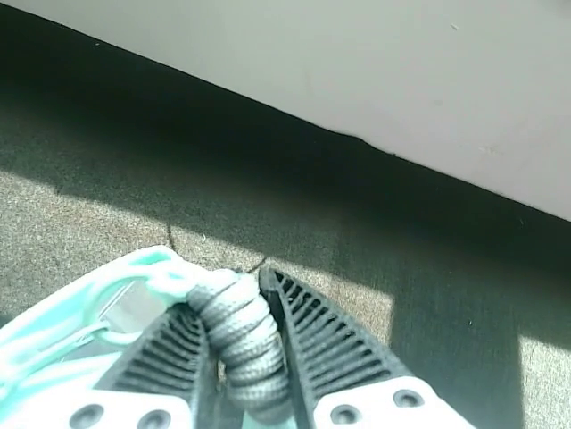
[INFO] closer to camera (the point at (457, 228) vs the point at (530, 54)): the point at (530, 54)
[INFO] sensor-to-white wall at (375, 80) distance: 381mm
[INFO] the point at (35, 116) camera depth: 372mm
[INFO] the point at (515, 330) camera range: 404mm
